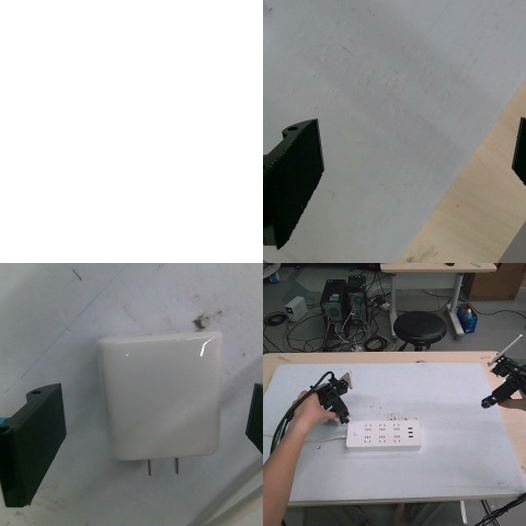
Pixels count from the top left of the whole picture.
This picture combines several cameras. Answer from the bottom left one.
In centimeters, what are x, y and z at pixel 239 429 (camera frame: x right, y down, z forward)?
(5.4, 1.7, 11.9)

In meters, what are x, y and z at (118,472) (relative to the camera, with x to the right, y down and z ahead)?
(-0.007, 0.042, 0.128)

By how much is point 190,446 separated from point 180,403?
0.019 meters

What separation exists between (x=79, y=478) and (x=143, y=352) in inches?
3.25

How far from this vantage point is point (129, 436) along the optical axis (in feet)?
0.306

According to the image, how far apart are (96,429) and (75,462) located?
23mm

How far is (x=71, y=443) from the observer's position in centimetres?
12.3

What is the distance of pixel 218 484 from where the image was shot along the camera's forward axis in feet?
0.422

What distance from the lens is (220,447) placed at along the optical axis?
0.122 m

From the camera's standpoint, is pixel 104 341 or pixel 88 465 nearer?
pixel 104 341

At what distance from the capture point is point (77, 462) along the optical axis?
0.416 ft

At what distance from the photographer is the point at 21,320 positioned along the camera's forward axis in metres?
0.106

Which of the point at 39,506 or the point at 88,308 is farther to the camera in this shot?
the point at 39,506

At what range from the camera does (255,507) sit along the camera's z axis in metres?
0.132

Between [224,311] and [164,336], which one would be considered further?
[224,311]

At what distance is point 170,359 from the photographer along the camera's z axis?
0.084m

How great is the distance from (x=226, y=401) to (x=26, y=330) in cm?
9.9
